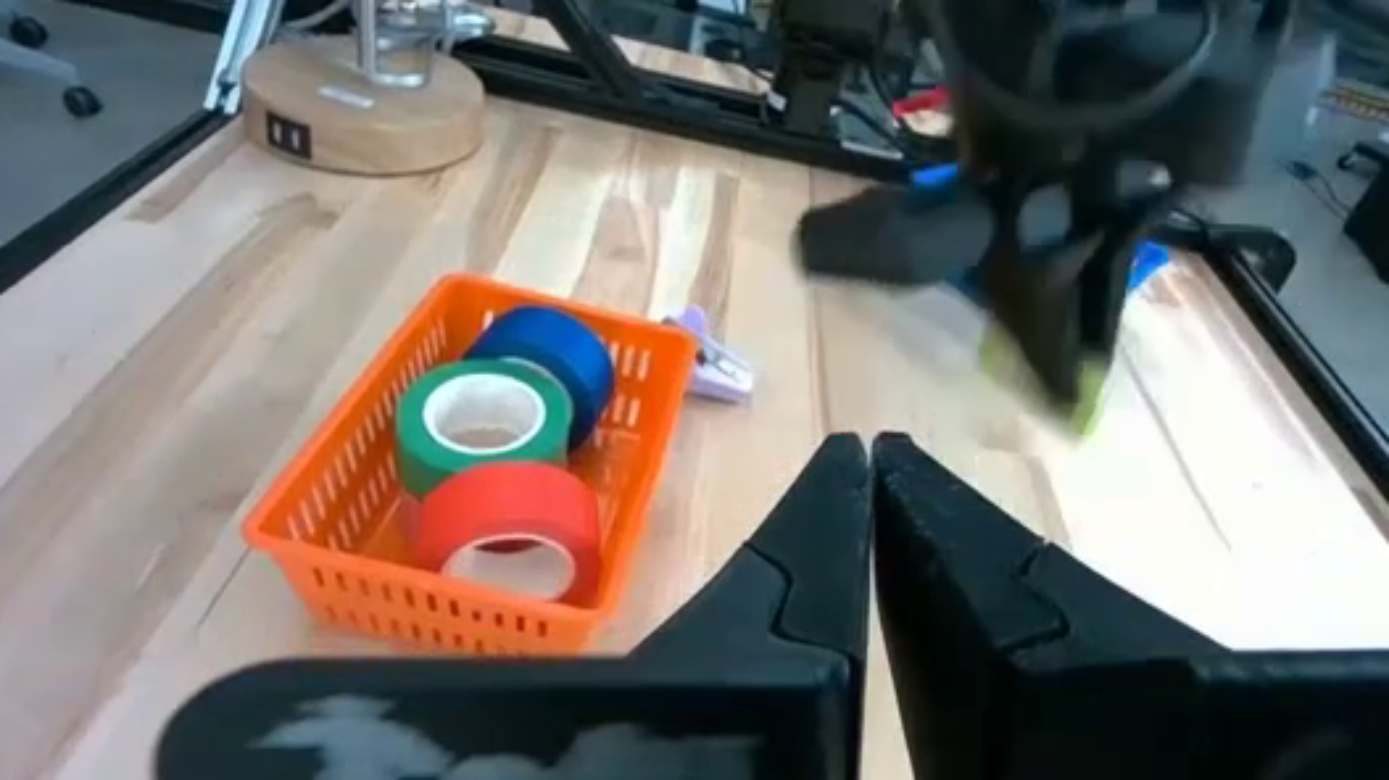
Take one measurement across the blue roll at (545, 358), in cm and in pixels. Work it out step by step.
Physical span ≈ 5.7 cm
Opposite edges: (497, 316), (602, 408)
Span in the image = sqrt((602 - 497)^2 + (408 - 316)^2) = 140 px
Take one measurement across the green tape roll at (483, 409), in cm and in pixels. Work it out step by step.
Physical span ≈ 6.1 cm
Opposite edges: (398, 439), (567, 398)
Span in the image = sqrt((567 - 398)^2 + (439 - 398)^2) = 174 px
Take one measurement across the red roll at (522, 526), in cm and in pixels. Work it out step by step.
Physical span ≈ 5.8 cm
Opposite edges: (423, 507), (599, 542)
Span in the image = sqrt((599 - 423)^2 + (542 - 507)^2) = 179 px
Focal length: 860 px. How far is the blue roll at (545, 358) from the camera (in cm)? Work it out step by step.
Depth = focal length * physical span / span in the image = 860 * 5.7 / 140 = 35.0 cm
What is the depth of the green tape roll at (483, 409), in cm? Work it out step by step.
Depth = focal length * physical span / span in the image = 860 * 6.1 / 174 = 30.1 cm
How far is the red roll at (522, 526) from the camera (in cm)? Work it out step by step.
Depth = focal length * physical span / span in the image = 860 * 5.8 / 179 = 27.9 cm
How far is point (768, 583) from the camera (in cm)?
6.9
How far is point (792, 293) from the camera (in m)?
0.525
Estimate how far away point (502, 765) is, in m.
0.035
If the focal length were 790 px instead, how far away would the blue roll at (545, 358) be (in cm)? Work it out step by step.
Depth = focal length * physical span / span in the image = 790 * 5.7 / 140 = 32.2 cm
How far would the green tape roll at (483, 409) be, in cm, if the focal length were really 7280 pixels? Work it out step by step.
Depth = focal length * physical span / span in the image = 7280 * 6.1 / 174 = 255.2 cm
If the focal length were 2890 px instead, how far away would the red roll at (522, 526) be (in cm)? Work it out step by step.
Depth = focal length * physical span / span in the image = 2890 * 5.8 / 179 = 93.6 cm
